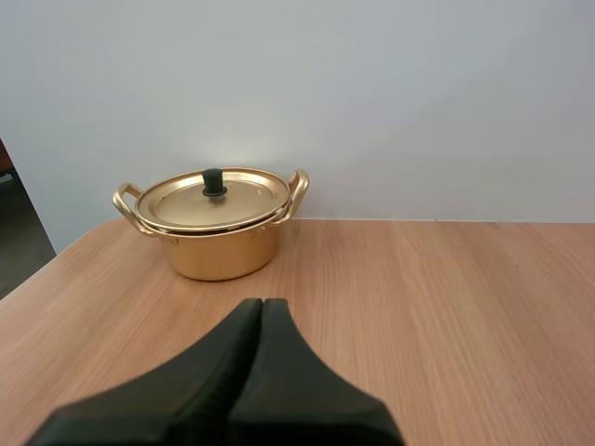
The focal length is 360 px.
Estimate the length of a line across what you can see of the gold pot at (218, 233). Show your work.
Physical size ≈ 11.8 cm
Opposite edges: (209, 169), (217, 279)
Size in the image = √((217 - 209)² + (279 - 169)²) = 110 px
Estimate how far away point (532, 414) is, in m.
0.238
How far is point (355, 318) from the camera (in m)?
0.327
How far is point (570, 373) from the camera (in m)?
0.265
